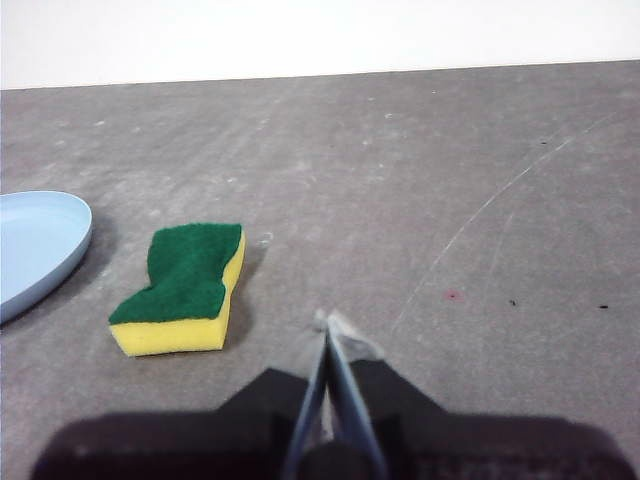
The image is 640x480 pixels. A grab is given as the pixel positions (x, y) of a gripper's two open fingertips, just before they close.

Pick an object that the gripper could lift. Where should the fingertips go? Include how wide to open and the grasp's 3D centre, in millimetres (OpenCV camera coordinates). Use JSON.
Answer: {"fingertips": [[140, 285], [247, 284]], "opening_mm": 81, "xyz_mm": [-97, 34, 327]}

